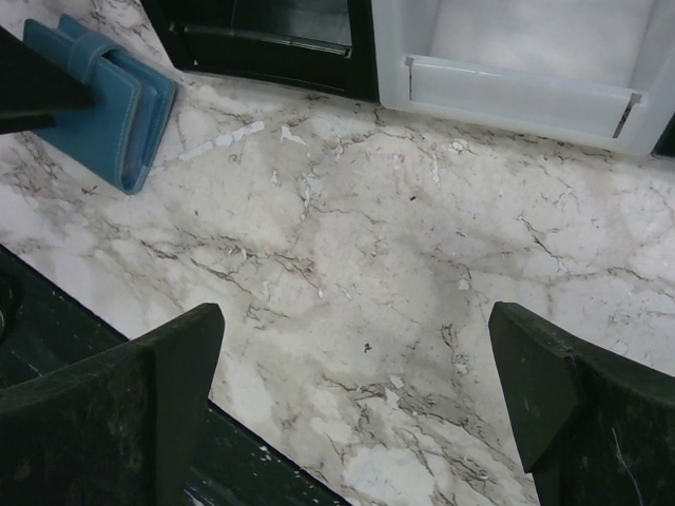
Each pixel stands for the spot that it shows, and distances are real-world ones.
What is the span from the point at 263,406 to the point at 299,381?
3.1 centimetres

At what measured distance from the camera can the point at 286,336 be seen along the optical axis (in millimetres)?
281

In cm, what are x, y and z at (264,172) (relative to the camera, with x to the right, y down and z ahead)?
(-4.3, -4.8, 27.8)

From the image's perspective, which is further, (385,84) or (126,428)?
(385,84)

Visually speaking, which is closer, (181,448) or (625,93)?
(181,448)

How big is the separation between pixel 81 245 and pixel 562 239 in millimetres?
313

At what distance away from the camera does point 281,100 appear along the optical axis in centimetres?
27.0

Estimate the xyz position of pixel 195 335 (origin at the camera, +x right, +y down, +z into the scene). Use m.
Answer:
(-0.038, 0.023, 0.129)

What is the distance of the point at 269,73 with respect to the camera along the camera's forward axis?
0.237 meters

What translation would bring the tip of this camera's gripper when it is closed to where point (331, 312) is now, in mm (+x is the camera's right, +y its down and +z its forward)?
(-9, 15, 120)

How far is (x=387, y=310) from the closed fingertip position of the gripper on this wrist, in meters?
0.110

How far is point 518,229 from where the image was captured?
0.227 metres

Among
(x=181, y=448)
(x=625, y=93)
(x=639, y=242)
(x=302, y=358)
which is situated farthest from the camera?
(x=302, y=358)

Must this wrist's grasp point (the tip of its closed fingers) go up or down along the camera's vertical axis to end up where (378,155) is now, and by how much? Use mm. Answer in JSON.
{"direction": "up", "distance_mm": 73}

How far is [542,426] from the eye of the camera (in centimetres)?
10.3

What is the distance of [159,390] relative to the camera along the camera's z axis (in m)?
0.108

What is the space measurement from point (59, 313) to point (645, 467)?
37.8cm

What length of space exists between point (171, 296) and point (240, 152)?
0.107m

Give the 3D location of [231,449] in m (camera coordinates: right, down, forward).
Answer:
(-0.069, 0.129, 0.304)

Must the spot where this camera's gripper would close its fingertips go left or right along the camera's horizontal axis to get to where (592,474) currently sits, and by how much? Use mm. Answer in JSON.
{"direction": "right", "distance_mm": 40}

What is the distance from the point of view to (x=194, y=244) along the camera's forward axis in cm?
30.0

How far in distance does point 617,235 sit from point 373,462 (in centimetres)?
18.4

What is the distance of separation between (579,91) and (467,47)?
75 millimetres

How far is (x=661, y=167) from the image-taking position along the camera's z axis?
0.201 m

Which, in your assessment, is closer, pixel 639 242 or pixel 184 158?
pixel 639 242

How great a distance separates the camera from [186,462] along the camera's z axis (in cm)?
12.4

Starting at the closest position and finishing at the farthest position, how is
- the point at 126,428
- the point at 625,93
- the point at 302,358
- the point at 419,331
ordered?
the point at 126,428 < the point at 625,93 < the point at 419,331 < the point at 302,358
